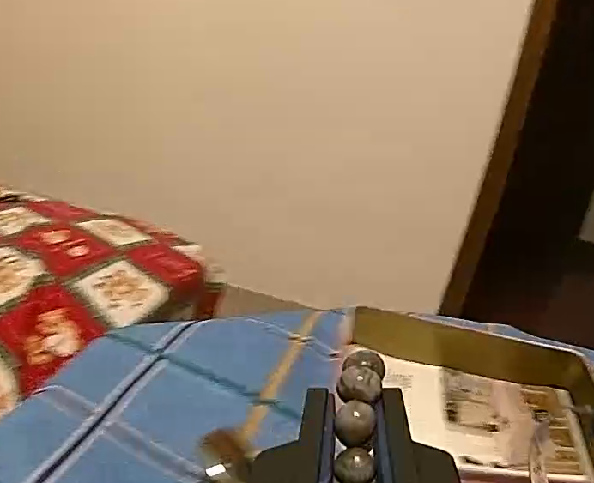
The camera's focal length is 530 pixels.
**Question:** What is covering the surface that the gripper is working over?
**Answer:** A blue plaid cloth

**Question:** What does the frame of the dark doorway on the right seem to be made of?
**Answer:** The door frame seems to be made of brown wood.

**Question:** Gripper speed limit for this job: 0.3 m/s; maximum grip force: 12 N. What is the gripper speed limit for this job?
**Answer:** The gripper speed limit is 0.3 m/s.

**Question:** Depth check: is the point at (x=463, y=335) in front of the blue plaid cloth at (x=69, y=450) from the camera's point of view? (Y/N)
**Answer:** N

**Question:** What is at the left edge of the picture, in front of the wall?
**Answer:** A red and white patterned cloth

